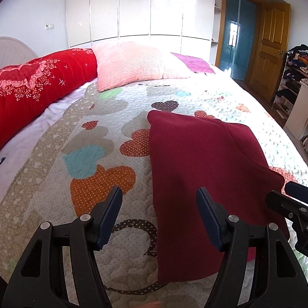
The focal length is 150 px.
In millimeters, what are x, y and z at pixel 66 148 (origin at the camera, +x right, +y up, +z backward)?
(-193, 13, -285)

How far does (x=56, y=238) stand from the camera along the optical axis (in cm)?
5.8

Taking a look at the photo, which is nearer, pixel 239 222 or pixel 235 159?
pixel 239 222

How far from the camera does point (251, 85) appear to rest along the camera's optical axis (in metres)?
2.249

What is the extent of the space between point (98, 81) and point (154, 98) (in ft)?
0.751

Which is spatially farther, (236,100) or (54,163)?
(236,100)

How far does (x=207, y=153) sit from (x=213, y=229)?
12.4 centimetres

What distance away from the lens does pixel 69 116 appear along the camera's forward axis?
38.0cm

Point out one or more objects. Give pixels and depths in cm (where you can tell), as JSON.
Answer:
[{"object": "pink pillow", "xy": [132, 64], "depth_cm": 47.3}, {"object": "purple pillow", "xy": [194, 63], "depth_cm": 73.5}, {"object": "door", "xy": [272, 45]}, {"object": "dark red garment", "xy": [198, 171], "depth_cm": 17.0}, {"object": "heart-patterned quilt", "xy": [94, 156], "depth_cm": 26.7}, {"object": "red bolster", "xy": [23, 95]}]

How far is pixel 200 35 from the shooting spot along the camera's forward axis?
1.436m

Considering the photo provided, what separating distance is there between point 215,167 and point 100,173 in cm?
17.9

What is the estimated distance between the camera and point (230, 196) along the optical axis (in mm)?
148

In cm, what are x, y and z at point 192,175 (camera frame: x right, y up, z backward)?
(4.5, -2.5, -16.7)

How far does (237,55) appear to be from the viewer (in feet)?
7.166

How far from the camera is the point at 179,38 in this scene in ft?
4.895

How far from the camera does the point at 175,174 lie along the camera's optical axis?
169 mm

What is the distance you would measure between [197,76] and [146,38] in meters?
1.462

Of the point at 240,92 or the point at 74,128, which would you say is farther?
the point at 240,92
